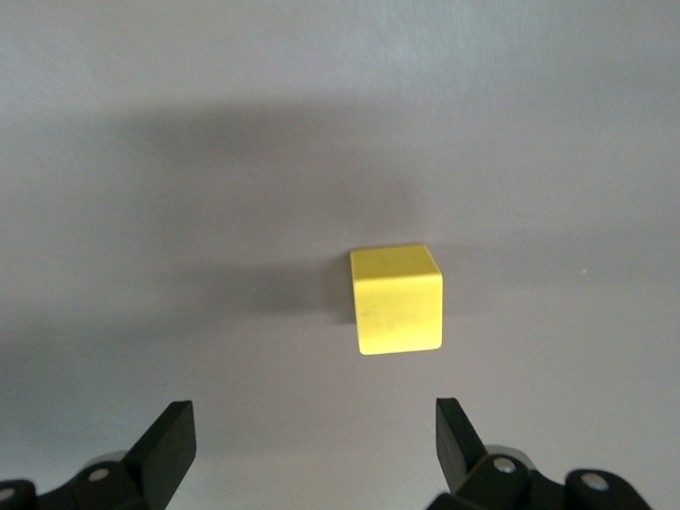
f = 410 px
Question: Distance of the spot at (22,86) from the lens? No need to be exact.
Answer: around 22 centimeters

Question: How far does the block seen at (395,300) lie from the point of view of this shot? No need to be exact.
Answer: around 22 centimeters

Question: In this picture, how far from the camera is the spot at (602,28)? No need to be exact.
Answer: around 21 centimeters

